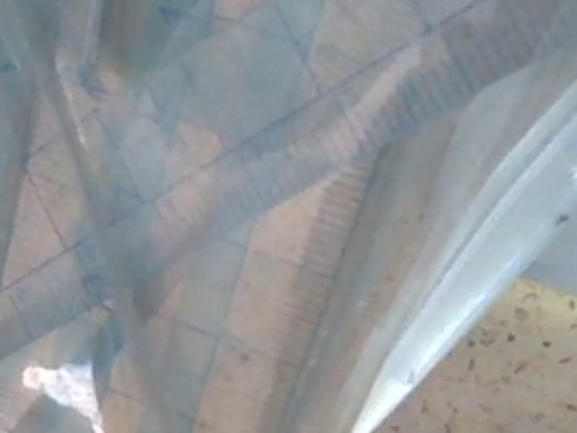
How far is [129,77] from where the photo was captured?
22.0 cm

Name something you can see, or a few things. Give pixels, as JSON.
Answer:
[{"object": "clear pencil case", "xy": [149, 157]}]

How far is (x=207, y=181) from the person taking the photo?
21.3 cm

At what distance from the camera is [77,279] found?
0.22 meters

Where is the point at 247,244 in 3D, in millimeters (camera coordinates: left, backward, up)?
(10, -210, -7)

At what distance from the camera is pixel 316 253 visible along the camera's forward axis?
206 mm

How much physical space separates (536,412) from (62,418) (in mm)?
126

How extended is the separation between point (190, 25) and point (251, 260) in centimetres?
6.1

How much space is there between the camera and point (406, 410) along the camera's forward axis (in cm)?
23.5

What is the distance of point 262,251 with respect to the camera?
209 mm

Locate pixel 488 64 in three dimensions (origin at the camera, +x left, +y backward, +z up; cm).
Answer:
(-4.5, -20.3, 3.4)

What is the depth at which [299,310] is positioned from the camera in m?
0.20

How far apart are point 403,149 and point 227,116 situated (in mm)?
44

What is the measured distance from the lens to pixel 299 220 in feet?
0.68

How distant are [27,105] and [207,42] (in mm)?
51
